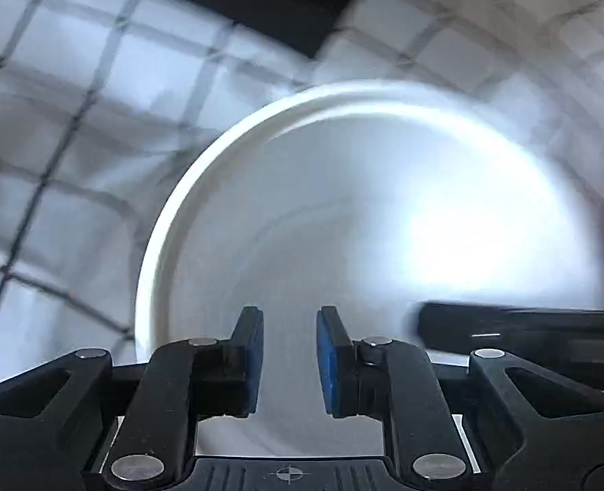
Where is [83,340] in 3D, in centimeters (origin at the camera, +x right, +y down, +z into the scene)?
(-7.5, 3.4, 16.4)

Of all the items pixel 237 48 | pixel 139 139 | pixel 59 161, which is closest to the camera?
pixel 59 161

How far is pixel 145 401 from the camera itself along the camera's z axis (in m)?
0.078

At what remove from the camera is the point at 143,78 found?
0.736ft

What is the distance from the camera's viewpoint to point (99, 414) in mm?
84

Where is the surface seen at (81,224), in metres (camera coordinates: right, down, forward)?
(-0.077, -0.006, 0.168)

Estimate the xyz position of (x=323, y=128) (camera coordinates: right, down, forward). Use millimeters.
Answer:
(7, -36, 157)

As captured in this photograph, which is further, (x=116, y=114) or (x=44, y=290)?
(x=116, y=114)

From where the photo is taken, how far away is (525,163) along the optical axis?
16.5 cm

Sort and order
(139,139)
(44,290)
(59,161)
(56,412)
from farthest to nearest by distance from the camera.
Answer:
(139,139) > (59,161) > (44,290) > (56,412)

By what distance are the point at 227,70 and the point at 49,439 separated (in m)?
0.208

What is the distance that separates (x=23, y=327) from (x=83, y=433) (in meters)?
0.082

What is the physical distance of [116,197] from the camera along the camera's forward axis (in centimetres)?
18.7

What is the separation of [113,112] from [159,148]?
2.8 centimetres

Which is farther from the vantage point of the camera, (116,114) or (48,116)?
(116,114)

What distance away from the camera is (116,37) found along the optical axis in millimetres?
220

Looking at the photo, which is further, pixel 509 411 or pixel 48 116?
pixel 48 116

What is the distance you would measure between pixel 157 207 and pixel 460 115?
0.408 feet

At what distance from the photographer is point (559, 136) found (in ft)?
1.005

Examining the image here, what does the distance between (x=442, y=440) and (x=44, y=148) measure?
0.543 feet

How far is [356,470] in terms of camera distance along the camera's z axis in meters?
0.063

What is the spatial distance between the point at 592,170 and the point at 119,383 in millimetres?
371

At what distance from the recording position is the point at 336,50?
251 millimetres
